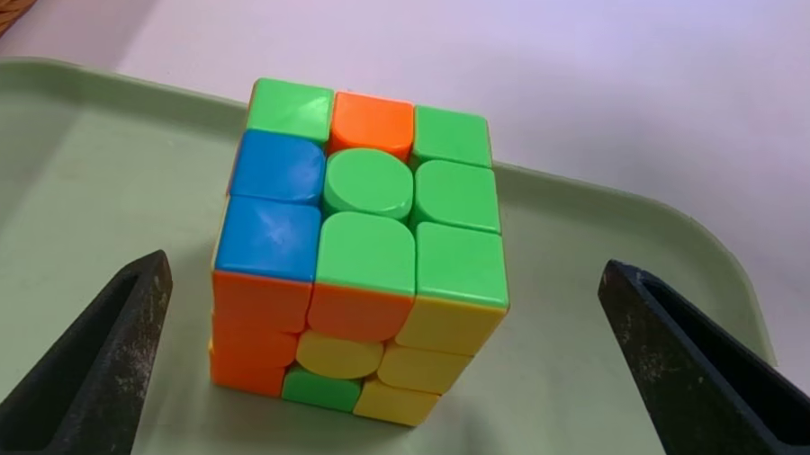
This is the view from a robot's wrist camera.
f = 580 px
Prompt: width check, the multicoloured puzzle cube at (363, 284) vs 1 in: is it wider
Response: Yes.

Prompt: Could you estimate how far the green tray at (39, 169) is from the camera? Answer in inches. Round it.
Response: 7 in.

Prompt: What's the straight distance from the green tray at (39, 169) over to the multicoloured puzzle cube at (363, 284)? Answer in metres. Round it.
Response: 0.13 m.

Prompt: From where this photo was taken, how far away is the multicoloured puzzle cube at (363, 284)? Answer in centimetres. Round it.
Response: 11 cm.

